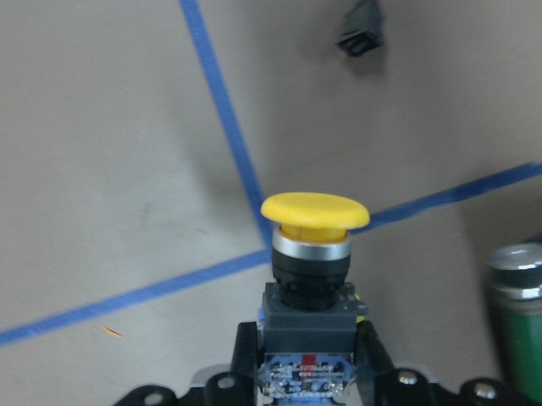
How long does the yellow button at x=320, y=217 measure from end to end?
1.5 inches
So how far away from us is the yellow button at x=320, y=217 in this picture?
5.1 inches
